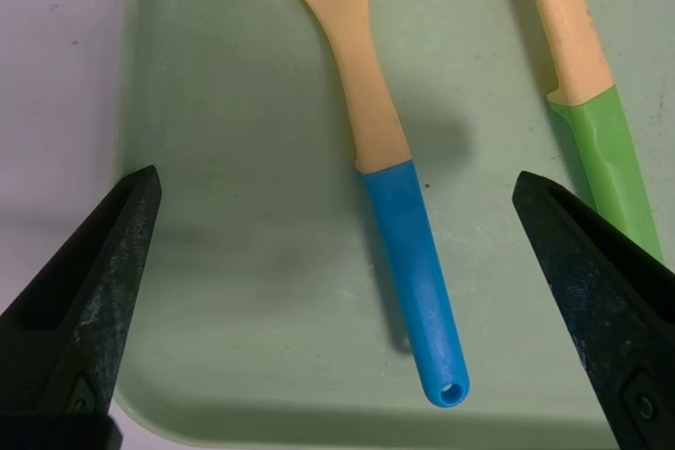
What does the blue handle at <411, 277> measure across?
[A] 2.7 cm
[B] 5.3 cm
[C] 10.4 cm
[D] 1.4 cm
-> [D]
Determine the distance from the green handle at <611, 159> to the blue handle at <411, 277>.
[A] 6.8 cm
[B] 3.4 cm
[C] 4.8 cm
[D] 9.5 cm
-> [A]
